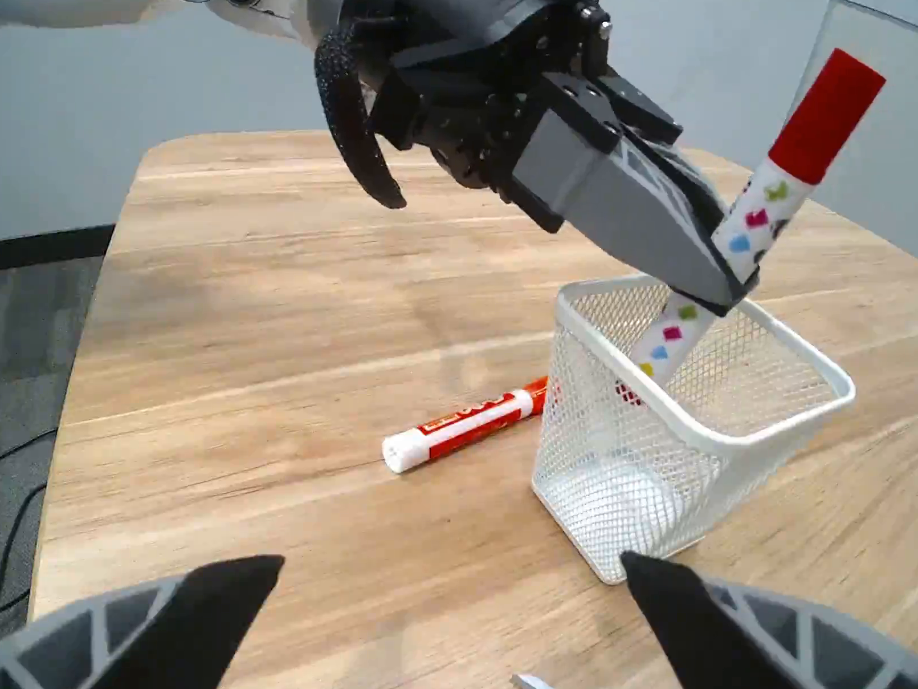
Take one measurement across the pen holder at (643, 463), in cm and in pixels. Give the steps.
Actual size ~ 13.3 cm
Edges: (537, 495), (755, 304)
Size in pixels = sqrt((755 - 537)**2 + (495 - 304)**2) = 290 px
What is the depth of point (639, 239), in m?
0.169
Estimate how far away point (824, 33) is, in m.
2.151
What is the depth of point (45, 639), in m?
0.069
